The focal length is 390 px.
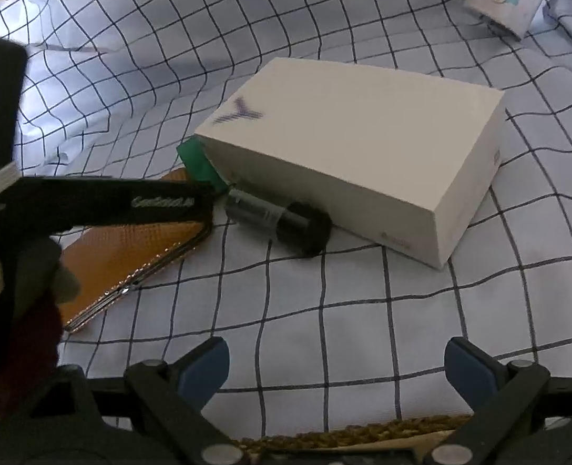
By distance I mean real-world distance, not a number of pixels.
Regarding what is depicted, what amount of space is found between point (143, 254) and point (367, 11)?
319 millimetres

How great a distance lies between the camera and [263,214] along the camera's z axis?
9.06 inches

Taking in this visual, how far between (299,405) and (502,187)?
16.2 centimetres

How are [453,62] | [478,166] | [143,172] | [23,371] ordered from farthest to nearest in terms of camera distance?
[143,172] → [453,62] → [478,166] → [23,371]

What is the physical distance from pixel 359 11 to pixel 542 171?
271mm

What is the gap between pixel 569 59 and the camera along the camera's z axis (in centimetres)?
24.0

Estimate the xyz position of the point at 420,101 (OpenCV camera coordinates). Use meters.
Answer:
(0.070, -0.071, 0.192)

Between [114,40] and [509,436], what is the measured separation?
48.1 centimetres

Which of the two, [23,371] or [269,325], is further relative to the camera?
[269,325]

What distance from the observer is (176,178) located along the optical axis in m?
0.290

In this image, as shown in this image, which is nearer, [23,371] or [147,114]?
[23,371]

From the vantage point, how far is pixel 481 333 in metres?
0.156

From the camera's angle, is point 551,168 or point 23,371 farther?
point 551,168

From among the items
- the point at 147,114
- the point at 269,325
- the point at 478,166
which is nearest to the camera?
the point at 478,166

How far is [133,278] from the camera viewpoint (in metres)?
0.256

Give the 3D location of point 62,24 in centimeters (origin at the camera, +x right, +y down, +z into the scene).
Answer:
(-26.5, -23.5, 35.1)

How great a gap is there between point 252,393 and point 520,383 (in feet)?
0.469

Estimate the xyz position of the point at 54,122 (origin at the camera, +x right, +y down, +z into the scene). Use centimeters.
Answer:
(-30.3, -14.2, 43.0)

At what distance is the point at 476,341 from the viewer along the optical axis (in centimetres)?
15.5

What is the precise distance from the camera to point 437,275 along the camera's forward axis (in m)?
0.184

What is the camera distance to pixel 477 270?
17.5cm

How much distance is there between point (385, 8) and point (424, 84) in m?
0.217

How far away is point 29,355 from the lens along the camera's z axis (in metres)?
0.143
